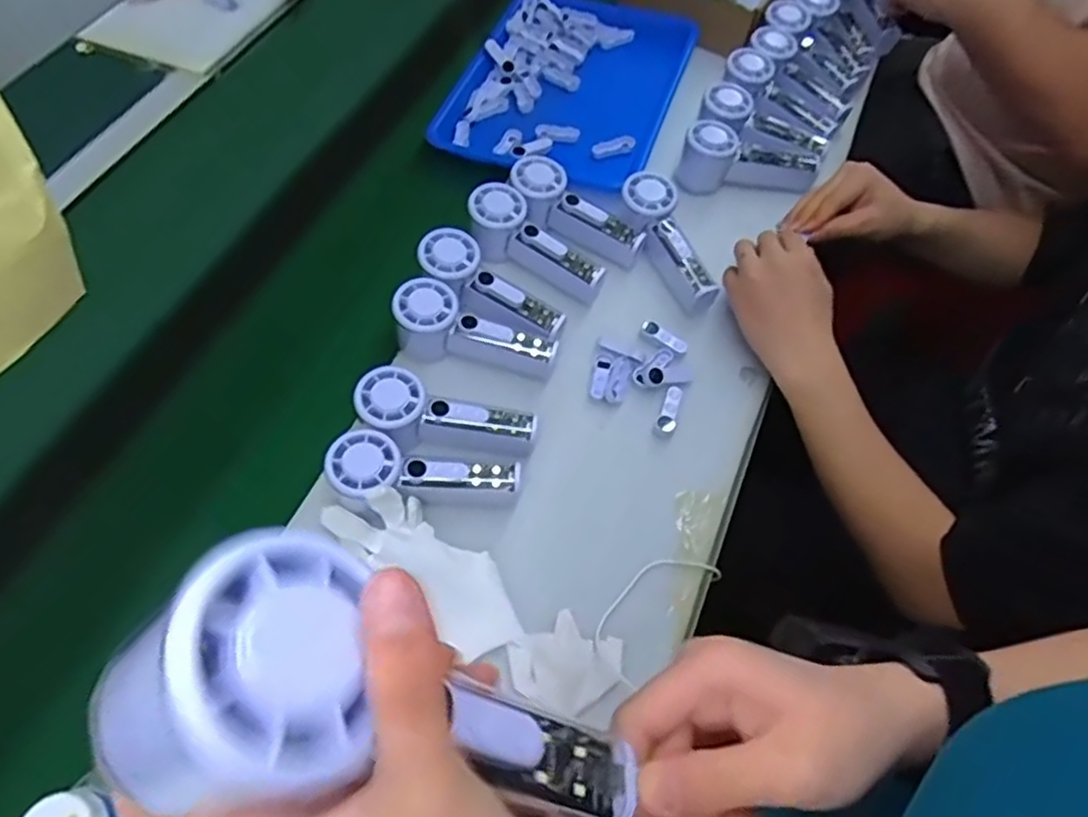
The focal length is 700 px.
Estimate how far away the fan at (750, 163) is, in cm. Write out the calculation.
Edges: (684, 138), (814, 180)
True span ≈ 15.3 cm
Span in pixels = √((814 − 684)² + (180 − 138)²) = 137 px
Distance from the camera = focal length × true span / span in pixels = 700 × 15.3 / 137 = 78.2 cm
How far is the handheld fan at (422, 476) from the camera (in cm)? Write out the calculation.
Edges: (324, 469), (521, 469)
True span ≈ 16.3 cm
Span in pixels = 521 − 324 = 197 px
Distance from the camera = focal length × true span / span in pixels = 700 × 16.3 / 197 = 57.9 cm
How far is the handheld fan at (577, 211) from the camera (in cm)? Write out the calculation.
Edges: (514, 164), (634, 261)
True span ≈ 16.0 cm
Span in pixels = √((634 − 514)² + (261 − 164)²) = 154 px
Distance from the camera = focal length × true span / span in pixels = 700 × 16.0 / 154 = 72.7 cm
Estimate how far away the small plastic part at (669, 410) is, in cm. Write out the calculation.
Edges: (674, 385), (663, 435)
True span ≈ 4.7 cm
Span in pixels = √((674 − 663)² + (435 − 385)²) = 51 px
Distance from the camera = focal length × true span / span in pixels = 700 × 4.7 / 51 = 64.5 cm
